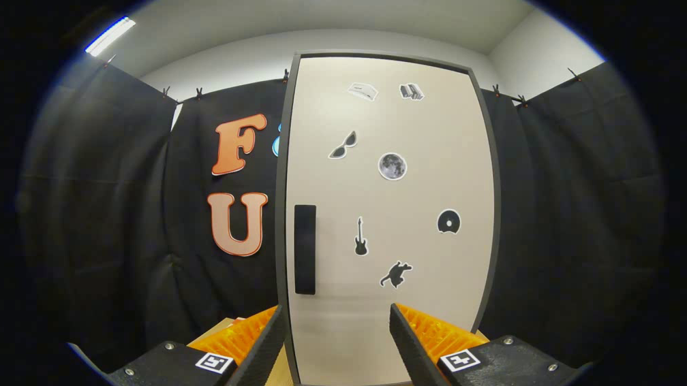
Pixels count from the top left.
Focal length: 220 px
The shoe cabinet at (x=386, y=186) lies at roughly 318 mm from the camera.
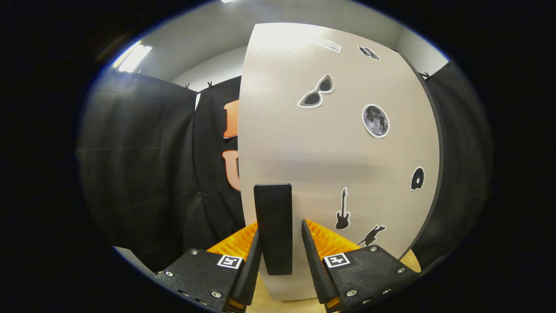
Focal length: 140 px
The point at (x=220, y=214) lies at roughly 876 mm from the camera.
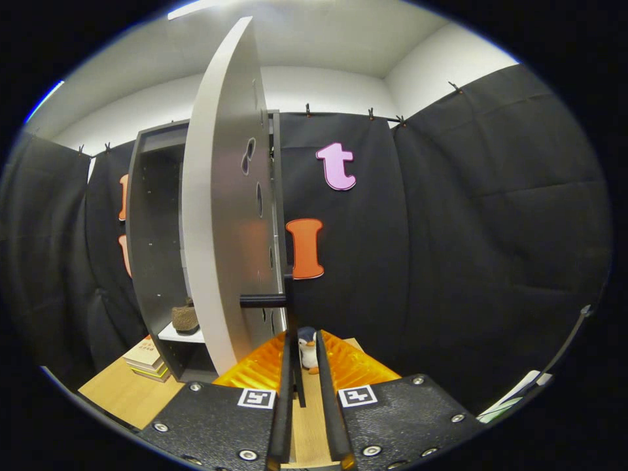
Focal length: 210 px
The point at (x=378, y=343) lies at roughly 737 mm from the camera.
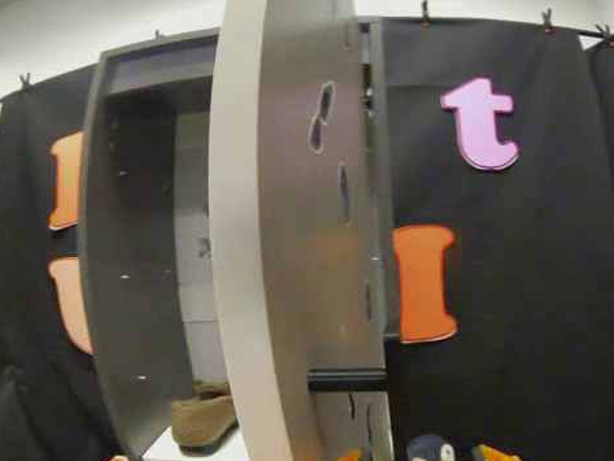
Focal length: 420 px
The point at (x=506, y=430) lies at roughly 669 mm from the camera.
